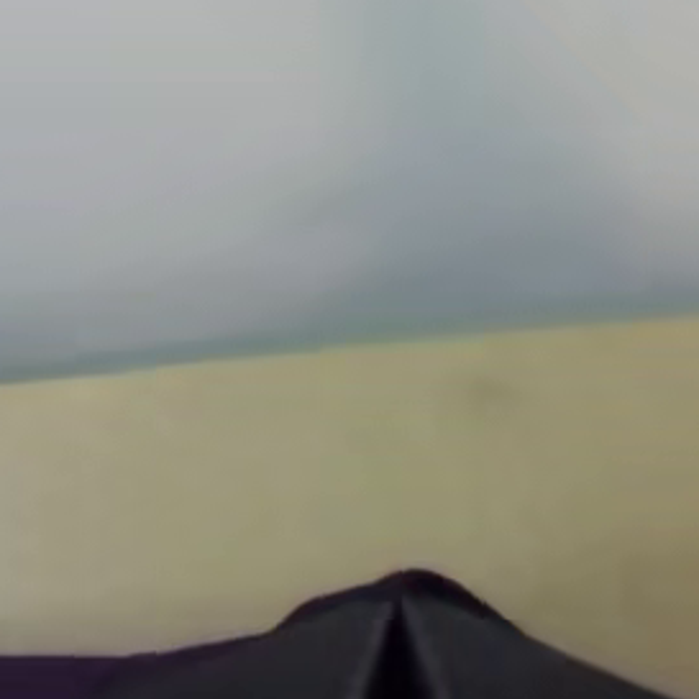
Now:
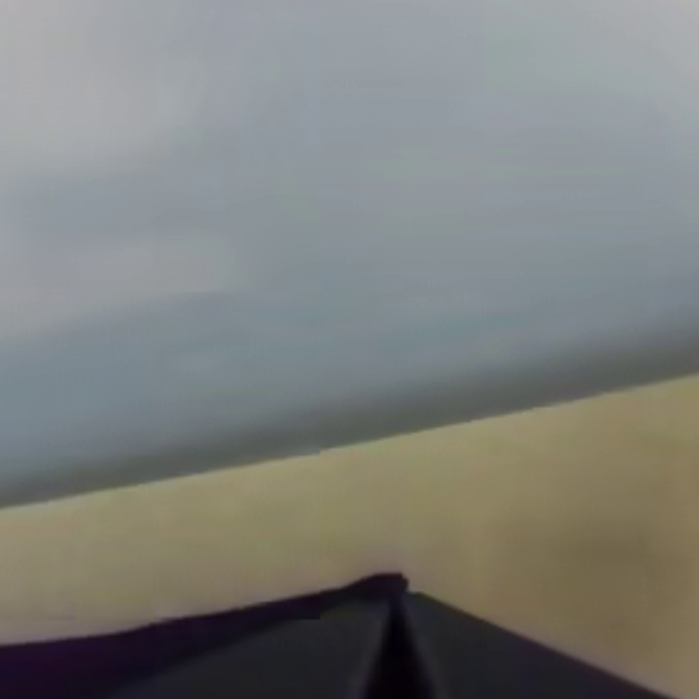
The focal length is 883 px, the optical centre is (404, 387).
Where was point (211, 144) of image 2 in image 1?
[347, 196]
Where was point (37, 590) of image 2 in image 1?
[231, 392]
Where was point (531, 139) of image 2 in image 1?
[493, 211]
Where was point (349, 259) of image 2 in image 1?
[404, 262]
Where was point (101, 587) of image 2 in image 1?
[265, 391]
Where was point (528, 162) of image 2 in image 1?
[492, 222]
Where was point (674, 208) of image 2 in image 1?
[570, 254]
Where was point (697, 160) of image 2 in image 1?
[580, 228]
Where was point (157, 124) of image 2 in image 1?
[325, 183]
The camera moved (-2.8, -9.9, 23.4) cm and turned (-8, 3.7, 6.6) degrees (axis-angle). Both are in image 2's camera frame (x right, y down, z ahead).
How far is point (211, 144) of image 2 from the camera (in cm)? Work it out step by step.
In image 1: (347, 196)
Lens distortion: too large to triangulate
Depth by eye ≈ 19.6 cm
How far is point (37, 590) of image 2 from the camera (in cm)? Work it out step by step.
In image 1: (231, 392)
Lens distortion: too large to triangulate
Depth by eye ≈ 20.4 cm
